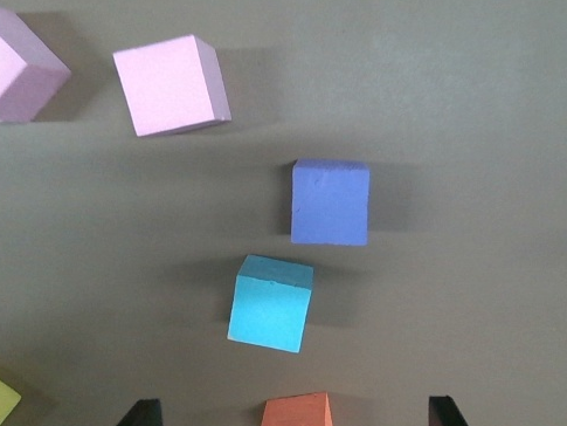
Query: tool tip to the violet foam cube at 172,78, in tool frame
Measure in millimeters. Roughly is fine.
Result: 97 millimeters to the left, 155 millimeters up and 177 millimeters forward
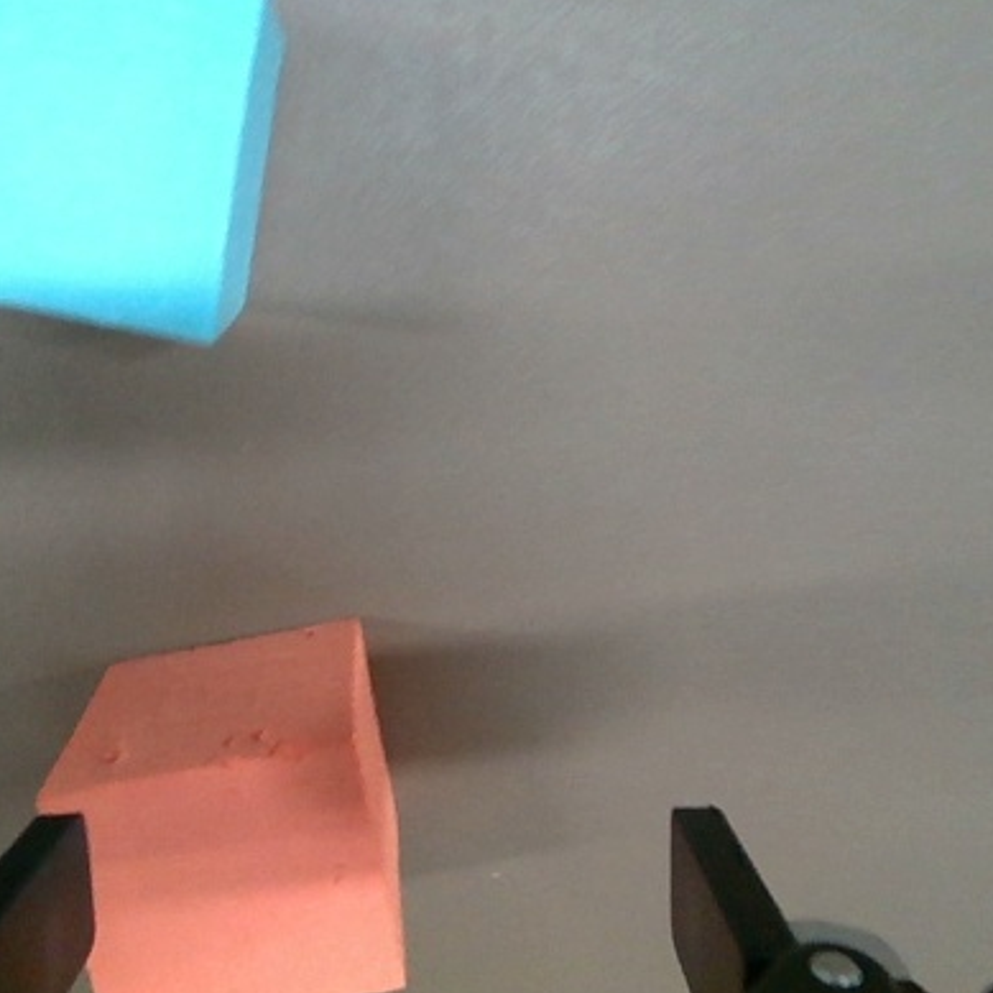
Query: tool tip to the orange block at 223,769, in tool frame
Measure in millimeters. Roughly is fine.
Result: 31 millimeters to the left, 0 millimeters up and 22 millimeters forward
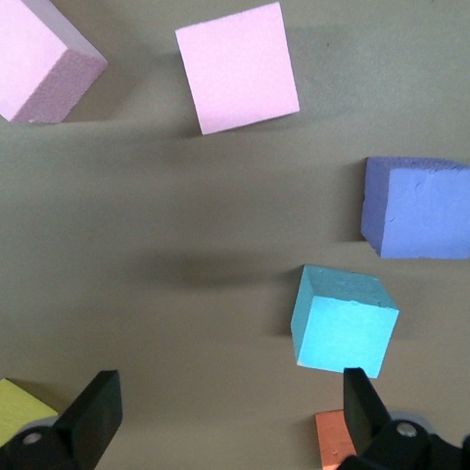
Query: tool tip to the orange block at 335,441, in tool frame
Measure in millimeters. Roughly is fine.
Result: 80 millimeters to the right, 136 millimeters down and 148 millimeters forward
